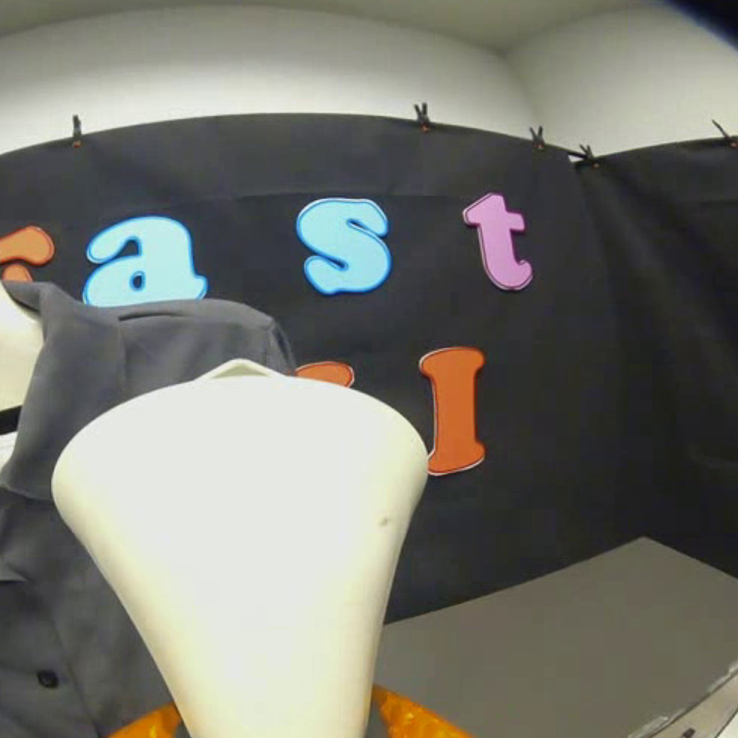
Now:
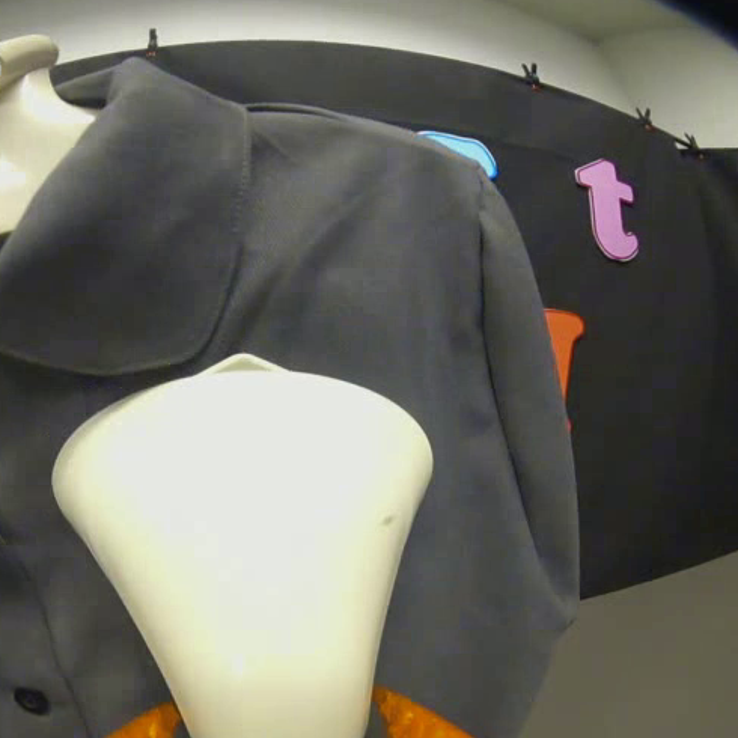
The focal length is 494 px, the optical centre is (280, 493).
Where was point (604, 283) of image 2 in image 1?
[501, 313]
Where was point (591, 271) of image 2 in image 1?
[488, 304]
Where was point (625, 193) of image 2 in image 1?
[516, 222]
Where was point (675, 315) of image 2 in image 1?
[575, 330]
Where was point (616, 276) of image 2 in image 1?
[512, 304]
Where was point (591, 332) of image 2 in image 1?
[491, 361]
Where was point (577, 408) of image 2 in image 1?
[485, 431]
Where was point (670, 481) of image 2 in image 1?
[593, 483]
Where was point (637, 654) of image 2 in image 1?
[510, 635]
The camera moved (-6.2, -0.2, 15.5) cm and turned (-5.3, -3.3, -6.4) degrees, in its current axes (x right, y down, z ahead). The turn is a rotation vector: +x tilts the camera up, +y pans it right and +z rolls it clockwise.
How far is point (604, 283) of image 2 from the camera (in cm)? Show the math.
Match in image 1: (501, 313)
Lens distortion: too large to triangulate
Depth by eye ≈ 82.7 cm
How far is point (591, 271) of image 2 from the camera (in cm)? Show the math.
Match in image 1: (488, 304)
Lens distortion: too large to triangulate
Depth by eye ≈ 81.7 cm
